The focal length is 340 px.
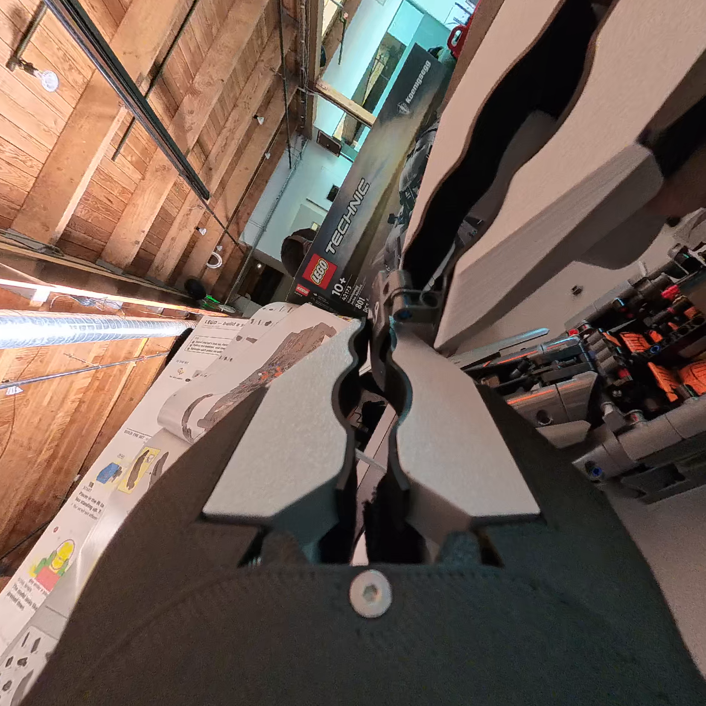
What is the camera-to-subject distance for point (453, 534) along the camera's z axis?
0.193 feet

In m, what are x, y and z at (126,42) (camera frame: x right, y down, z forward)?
(-1.843, -2.569, 2.985)

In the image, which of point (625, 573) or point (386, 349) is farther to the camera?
point (386, 349)

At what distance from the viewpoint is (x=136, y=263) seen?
4.976 m

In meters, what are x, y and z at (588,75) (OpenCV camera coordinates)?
(0.052, -0.061, 0.072)

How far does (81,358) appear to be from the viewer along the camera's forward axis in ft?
14.412

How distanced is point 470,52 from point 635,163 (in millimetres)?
74

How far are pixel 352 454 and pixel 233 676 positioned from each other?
0.131ft

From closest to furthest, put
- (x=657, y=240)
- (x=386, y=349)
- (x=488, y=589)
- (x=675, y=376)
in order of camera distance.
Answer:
(x=488, y=589)
(x=386, y=349)
(x=675, y=376)
(x=657, y=240)

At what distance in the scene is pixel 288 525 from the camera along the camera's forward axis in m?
0.065

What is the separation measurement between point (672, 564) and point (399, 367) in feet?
0.635

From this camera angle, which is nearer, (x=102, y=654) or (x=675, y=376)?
(x=102, y=654)

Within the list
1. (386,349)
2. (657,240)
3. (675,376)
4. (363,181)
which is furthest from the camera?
(363,181)

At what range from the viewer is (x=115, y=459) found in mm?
466

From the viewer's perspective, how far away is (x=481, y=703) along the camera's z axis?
39 mm

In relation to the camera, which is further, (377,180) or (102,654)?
(377,180)

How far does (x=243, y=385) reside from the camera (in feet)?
1.361

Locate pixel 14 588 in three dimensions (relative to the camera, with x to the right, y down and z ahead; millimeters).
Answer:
(-370, 259, 404)

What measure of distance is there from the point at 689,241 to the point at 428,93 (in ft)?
1.489

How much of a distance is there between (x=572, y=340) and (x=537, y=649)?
0.217 m

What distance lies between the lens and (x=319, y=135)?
14.570 ft

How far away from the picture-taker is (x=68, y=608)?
345mm

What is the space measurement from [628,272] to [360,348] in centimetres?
28.7
